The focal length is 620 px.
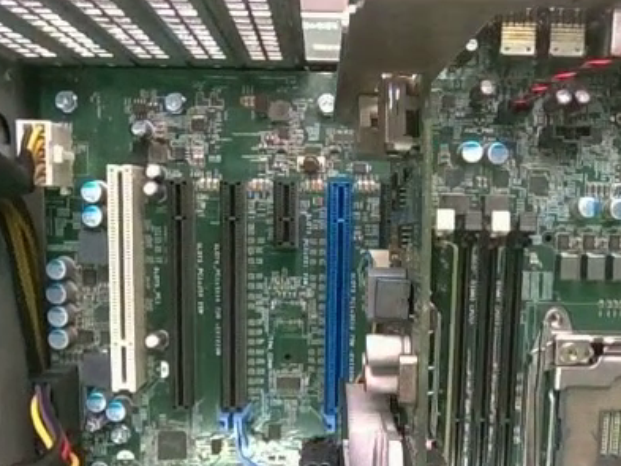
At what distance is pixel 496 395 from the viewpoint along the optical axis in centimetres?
24.4

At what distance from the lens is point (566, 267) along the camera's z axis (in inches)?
9.33

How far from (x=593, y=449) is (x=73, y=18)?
24.3cm

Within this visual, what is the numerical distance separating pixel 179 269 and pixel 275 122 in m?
0.07

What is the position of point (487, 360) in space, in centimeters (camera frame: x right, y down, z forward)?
(7.0, 5.1, 24.1)

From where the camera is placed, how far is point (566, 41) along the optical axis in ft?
0.74

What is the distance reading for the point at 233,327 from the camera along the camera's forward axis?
0.24 m

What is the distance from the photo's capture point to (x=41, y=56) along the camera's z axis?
228mm

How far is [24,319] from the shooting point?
23.9 cm

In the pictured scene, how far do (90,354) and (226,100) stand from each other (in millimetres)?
112

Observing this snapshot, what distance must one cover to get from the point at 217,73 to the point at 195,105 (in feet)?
0.05

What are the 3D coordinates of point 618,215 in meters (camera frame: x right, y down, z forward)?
(0.118, -0.007, 0.234)

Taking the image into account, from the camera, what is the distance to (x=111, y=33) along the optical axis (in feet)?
0.66

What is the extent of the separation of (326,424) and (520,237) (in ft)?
0.34

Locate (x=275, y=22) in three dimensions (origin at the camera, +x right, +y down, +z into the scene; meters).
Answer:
(-0.010, -0.061, 0.188)

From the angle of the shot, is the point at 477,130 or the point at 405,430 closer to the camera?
the point at 405,430

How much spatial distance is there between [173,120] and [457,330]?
0.14 m

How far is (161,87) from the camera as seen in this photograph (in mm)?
245

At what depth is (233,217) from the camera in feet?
0.77

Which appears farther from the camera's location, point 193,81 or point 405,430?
point 193,81

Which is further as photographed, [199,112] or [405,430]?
[199,112]
